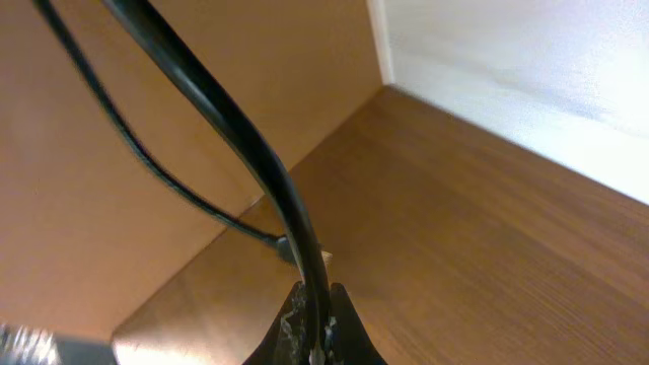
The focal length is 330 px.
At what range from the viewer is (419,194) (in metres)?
0.63

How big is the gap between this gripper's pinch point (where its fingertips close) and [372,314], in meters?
0.48

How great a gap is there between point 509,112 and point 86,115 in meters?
0.66

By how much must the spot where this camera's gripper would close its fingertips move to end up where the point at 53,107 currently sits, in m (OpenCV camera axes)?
(-0.335, -0.127, 0.307)

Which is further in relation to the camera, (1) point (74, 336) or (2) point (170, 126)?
(1) point (74, 336)

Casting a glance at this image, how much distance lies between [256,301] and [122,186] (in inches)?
11.75

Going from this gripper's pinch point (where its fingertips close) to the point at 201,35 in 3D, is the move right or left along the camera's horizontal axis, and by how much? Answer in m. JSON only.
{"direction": "left", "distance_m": 0.178}

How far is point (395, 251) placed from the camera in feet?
1.90

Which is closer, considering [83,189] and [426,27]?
[83,189]

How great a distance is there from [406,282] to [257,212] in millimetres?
337

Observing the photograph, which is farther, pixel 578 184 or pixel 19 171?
pixel 578 184

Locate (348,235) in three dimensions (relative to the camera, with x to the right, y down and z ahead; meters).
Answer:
(0.043, 0.099, 0.620)

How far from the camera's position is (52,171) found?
0.44 meters

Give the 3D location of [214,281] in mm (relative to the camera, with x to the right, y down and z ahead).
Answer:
(-217, 193, 644)

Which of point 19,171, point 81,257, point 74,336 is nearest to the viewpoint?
point 19,171

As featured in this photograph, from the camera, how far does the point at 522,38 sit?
0.47 metres

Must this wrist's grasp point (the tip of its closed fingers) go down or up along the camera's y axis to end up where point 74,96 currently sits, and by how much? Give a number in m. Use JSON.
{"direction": "up", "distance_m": 0.143}

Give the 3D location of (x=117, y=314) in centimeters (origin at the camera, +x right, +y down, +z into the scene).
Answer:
(-40.3, 25.5, 63.1)

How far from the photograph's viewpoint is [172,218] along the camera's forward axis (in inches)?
23.76

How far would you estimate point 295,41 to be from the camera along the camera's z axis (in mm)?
581

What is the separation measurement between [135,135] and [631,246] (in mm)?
755

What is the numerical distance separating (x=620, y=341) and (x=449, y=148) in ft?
1.27

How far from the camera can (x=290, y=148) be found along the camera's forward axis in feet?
2.33

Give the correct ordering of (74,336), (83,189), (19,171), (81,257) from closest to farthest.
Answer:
1. (19,171)
2. (83,189)
3. (81,257)
4. (74,336)

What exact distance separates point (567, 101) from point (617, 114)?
0.202 feet

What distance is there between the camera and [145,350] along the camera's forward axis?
0.61m

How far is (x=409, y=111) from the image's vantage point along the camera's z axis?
0.74 metres
